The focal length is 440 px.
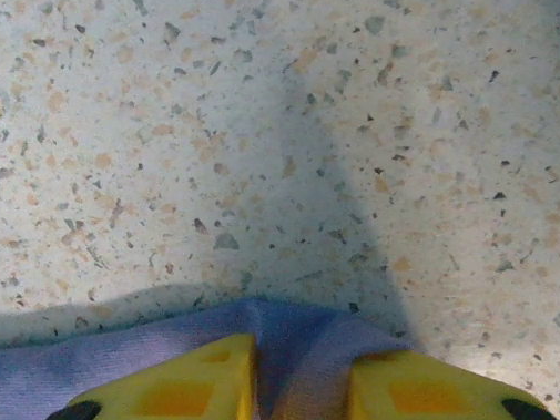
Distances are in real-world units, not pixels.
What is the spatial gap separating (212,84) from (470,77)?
2.04 inches

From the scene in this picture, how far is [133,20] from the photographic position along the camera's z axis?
0.09 metres

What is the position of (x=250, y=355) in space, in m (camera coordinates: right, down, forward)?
(-0.006, 0.027, 0.083)

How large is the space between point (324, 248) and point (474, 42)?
0.05 meters

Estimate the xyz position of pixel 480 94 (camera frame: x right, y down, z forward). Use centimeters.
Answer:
(3.9, -2.3, 8.3)

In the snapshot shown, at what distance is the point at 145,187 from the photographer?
9.7 cm

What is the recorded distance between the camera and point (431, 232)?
0.09m

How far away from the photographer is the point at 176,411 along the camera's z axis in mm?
75

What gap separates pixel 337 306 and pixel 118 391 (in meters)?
0.05

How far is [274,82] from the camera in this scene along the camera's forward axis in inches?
3.46

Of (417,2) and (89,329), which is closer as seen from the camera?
(417,2)

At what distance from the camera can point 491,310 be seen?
0.09 metres

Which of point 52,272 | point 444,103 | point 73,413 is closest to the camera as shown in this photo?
point 73,413

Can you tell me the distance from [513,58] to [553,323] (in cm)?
5.6

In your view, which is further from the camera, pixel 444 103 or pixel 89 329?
pixel 89 329

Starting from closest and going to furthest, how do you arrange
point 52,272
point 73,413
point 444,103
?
point 73,413, point 444,103, point 52,272

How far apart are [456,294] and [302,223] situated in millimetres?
37

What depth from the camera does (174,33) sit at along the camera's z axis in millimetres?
88

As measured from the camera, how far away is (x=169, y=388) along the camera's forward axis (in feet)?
0.24

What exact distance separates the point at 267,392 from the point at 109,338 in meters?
0.04

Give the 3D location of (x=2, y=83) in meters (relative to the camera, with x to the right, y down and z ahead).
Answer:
(-0.061, -0.028, 0.096)

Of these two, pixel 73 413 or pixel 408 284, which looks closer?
pixel 73 413

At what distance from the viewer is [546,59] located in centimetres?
8.0
